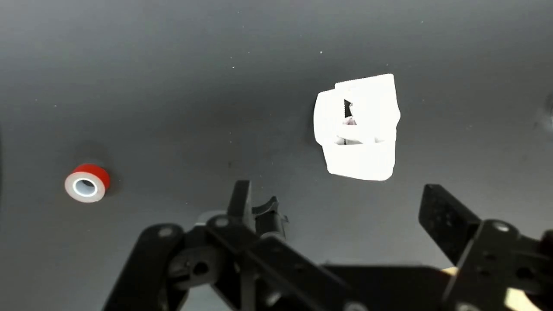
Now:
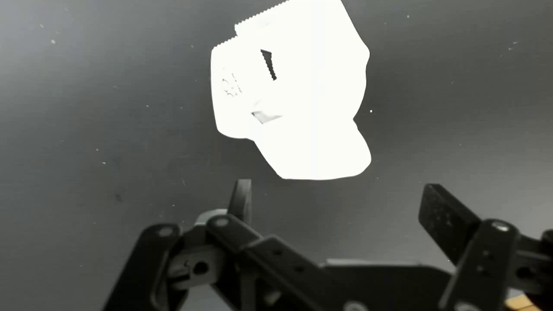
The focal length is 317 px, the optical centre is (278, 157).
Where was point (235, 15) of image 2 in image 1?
[338, 78]
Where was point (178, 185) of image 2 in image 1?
[269, 164]
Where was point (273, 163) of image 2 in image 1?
[330, 163]
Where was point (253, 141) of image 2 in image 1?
[322, 148]
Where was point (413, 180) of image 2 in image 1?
[400, 189]
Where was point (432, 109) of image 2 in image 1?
[422, 150]
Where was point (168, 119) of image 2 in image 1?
[279, 125]
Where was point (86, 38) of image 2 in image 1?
[253, 71]
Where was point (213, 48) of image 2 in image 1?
[319, 92]
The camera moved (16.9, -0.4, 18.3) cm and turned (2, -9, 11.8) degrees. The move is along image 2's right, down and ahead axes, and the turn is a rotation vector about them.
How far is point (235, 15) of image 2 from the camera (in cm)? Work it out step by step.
In image 1: (338, 78)
Lens distortion: small
Without the rotation = (338, 78) rotated by (-2, 9, -11.8) degrees = (373, 71)
Parallax in x = 373 - 235 = 138 px
Pixels from centre = 373 - 278 = 95 px
Depth = (focal length × move right - pixels from centre × move ahead) / parallax = (317 × 16.9 - 95 × 18.3) / 138 = (5357.3 - 1738.5) / 138 = 3618.8 / 138 = 26.2 cm
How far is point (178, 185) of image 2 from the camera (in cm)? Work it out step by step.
In image 1: (269, 164)
Lens distortion: small
Without the rotation = (269, 164) rotated by (-2, 9, -11.8) degrees = (321, 172)
Parallax in x = 321 - 178 = 143 px
Pixels from centre = 321 - 278 = 43 px
Depth = (focal length × move right - pixels from centre × move ahead) / parallax = (317 × 16.9 - 43 × 18.3) / 143 = (5357.3 - 786.9) / 143 = 4570.4 / 143 = 32.0 cm
